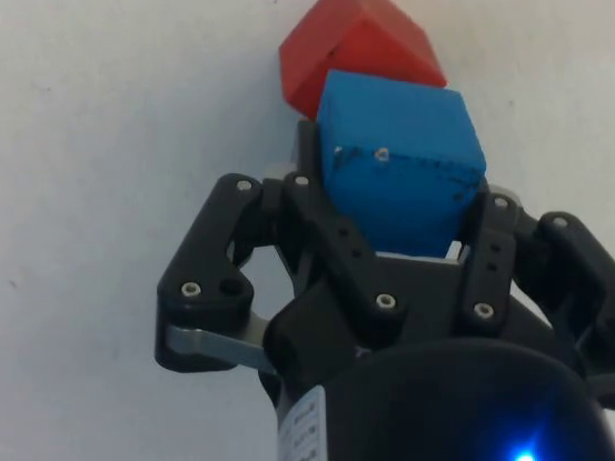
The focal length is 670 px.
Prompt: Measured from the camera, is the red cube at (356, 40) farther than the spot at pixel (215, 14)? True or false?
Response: false

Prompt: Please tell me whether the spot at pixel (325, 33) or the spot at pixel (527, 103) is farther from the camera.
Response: the spot at pixel (527, 103)

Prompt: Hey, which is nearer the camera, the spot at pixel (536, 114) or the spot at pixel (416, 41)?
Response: the spot at pixel (416, 41)

